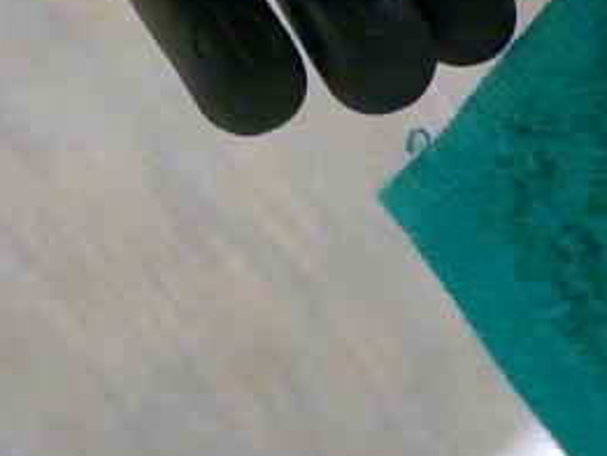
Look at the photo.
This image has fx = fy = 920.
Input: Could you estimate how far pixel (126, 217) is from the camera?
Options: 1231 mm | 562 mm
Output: 562 mm
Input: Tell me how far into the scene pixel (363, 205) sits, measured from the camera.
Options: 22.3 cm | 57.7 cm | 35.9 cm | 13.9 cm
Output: 57.7 cm
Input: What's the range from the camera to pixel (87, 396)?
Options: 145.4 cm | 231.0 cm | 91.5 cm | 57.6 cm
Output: 57.6 cm
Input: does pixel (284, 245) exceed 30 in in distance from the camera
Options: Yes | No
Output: No
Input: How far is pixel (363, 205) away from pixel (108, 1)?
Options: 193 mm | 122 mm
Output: 193 mm
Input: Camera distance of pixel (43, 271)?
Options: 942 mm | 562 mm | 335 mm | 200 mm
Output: 562 mm
